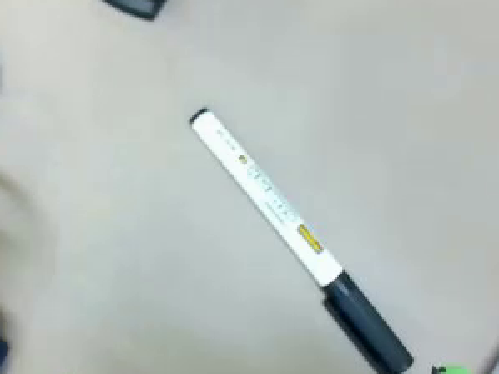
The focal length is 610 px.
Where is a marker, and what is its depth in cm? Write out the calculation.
Position in the image: (351, 309)
Endpoints: (200, 112), (399, 372)
Span in the image = sqrt((399 - 200)^2 + (372 - 112)^2) = 327 px
True span: about 13.8 cm
Depth = focal length * true span / span in the image = 610 * 13.8 / 327 = 25.7 cm
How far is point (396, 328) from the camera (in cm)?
25.3
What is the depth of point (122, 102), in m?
0.248
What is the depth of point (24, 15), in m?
0.247
